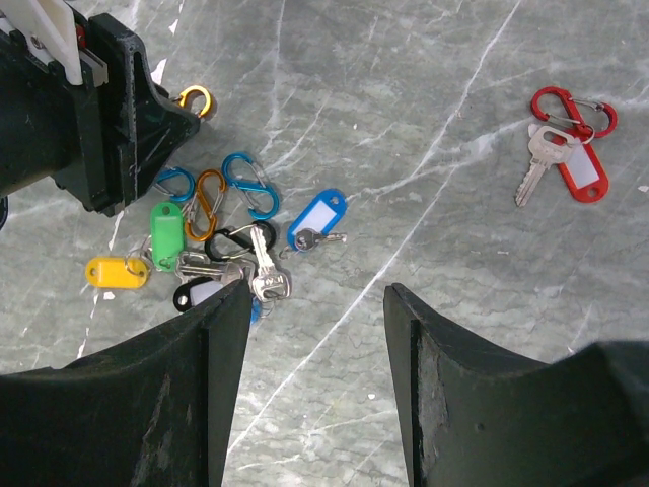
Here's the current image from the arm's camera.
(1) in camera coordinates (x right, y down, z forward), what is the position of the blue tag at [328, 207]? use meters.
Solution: -0.003, -0.022, 0.268
